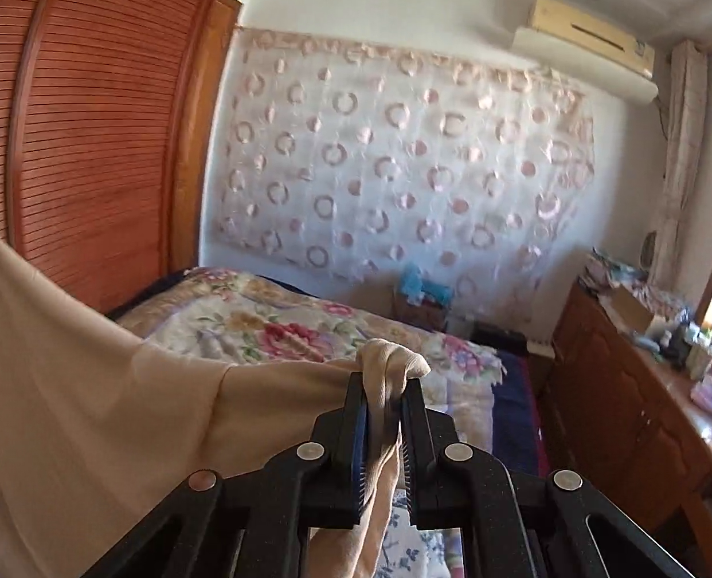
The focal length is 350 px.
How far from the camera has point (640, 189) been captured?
1.590 metres

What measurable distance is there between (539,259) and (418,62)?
4.474ft

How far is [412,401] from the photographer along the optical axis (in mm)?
104

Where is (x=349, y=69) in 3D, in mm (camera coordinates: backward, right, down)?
(-1786, -61, -1288)

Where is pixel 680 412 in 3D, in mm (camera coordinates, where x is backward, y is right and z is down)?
(-754, 1079, 420)

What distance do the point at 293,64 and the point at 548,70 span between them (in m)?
1.521

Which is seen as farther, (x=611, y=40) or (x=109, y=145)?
(x=611, y=40)

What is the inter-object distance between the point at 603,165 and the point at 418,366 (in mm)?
2205

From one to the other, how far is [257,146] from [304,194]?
45.4 centimetres

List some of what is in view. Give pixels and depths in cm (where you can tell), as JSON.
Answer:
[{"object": "garment", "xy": [73, 391]}, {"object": "low wooden cabinet", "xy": [675, 419], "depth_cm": 76.9}]

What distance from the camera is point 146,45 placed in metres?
0.760

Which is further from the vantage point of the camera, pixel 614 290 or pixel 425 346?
pixel 614 290

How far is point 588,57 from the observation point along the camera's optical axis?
1.328 m

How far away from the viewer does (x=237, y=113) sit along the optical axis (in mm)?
2012

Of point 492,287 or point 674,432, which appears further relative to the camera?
point 492,287

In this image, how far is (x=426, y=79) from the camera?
5.637ft

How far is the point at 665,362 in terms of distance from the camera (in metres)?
0.981

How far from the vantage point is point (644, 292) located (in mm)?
1224
